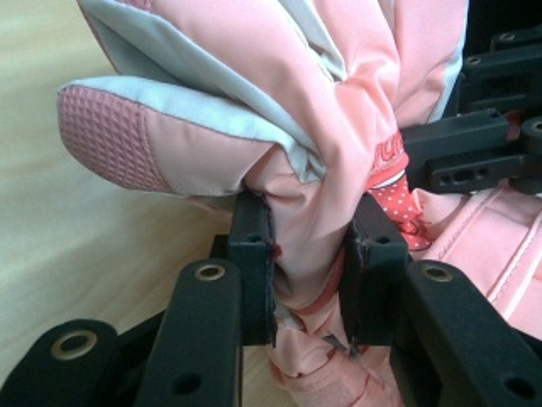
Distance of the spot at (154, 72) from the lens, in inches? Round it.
Around 3 in
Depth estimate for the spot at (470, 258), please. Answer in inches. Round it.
Around 4 in
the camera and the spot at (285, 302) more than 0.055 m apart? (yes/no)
Yes
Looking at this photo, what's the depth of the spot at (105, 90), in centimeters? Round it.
Around 8 cm
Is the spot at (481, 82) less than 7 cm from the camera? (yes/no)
No
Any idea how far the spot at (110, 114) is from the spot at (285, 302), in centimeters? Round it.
Around 6 cm
